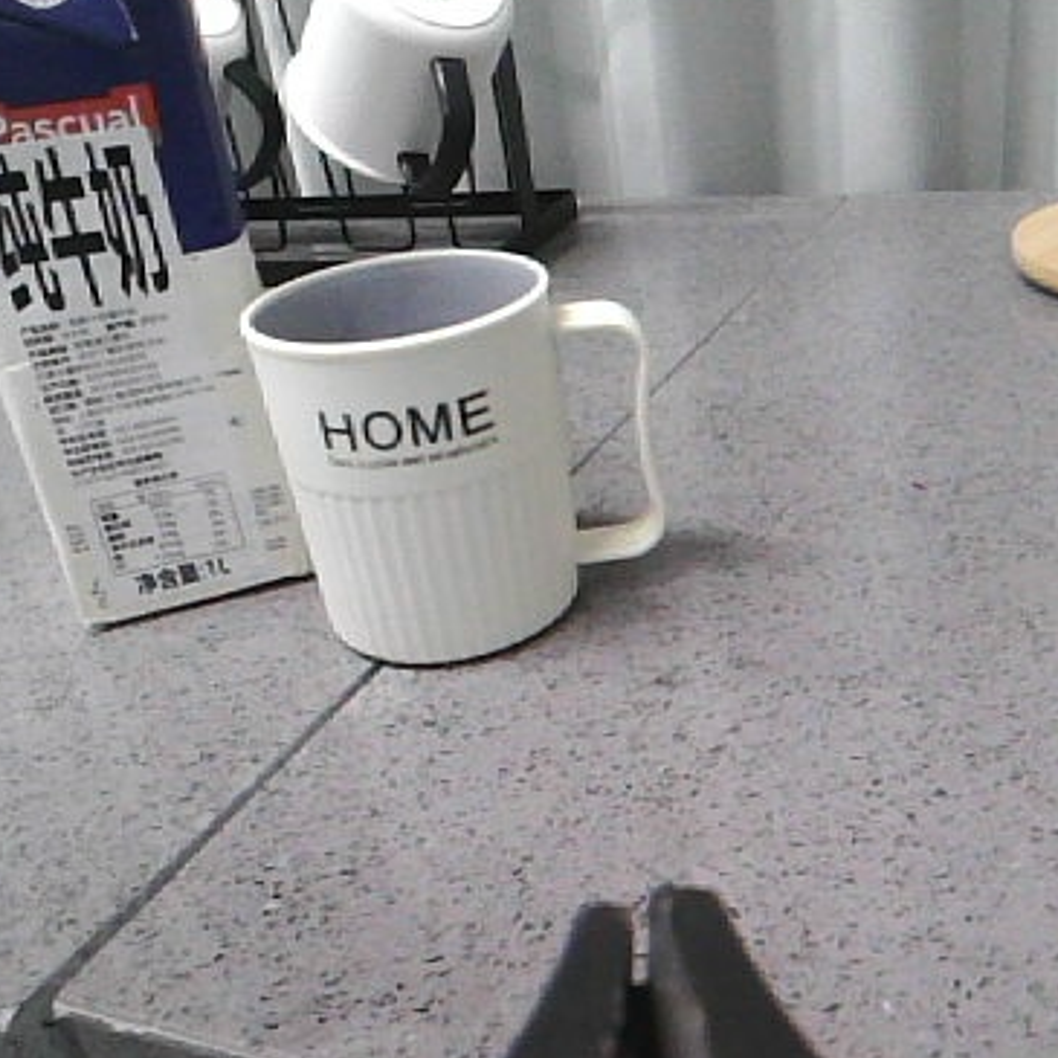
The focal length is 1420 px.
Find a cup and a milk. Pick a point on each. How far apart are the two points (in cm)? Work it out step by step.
Cup: at (450, 459), depth ≈ 36.5 cm
Milk: at (85, 288), depth ≈ 39.3 cm
Offset across the image ≈ 11.4 cm
Depth offset = 39.3 − 36.5 = 2.8 cm
Distance = √(offset across the image² + depth offset²) = √(11.4² + 2.8²) = 11.7 cm
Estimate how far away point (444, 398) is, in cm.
35.7
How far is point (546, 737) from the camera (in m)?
0.363
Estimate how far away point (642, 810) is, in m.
0.334
